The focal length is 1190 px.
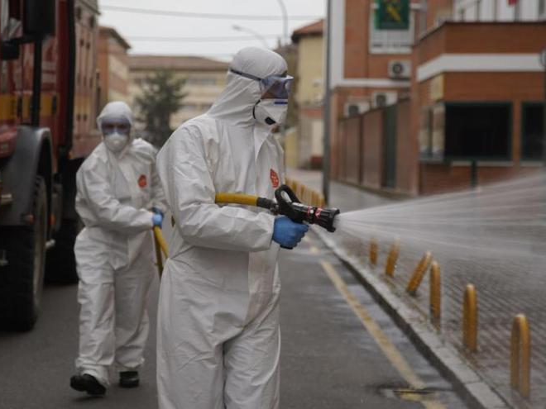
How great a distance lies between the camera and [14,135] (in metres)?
9.67

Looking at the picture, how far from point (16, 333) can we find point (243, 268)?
18.3 feet

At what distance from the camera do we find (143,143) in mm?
8467

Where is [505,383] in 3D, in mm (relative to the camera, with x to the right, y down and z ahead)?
(1524, 1179, 7834)

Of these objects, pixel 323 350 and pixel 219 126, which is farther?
pixel 323 350

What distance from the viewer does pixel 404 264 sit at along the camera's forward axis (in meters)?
16.4

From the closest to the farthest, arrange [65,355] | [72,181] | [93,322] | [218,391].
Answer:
[218,391], [93,322], [65,355], [72,181]

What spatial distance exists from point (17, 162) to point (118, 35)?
49.4 meters

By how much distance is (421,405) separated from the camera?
772cm

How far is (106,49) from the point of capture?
17.7 meters

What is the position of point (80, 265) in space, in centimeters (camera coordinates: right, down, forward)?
(-129, 41, 794)

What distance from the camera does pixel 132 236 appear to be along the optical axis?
8.03m

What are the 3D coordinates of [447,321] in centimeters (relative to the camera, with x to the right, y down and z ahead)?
(157, 106, 1078)

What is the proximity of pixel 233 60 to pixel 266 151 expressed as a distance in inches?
16.2

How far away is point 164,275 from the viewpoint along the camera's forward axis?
16.4ft

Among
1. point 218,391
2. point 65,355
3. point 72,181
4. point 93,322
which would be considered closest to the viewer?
point 218,391

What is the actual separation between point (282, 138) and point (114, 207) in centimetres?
6042

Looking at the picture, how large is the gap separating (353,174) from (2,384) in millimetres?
41347

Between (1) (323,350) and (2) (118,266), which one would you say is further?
(1) (323,350)

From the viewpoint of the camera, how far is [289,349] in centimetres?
975

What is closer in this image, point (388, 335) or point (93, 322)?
point (93, 322)

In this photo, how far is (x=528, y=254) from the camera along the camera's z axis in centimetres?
1057

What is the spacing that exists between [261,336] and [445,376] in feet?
12.9
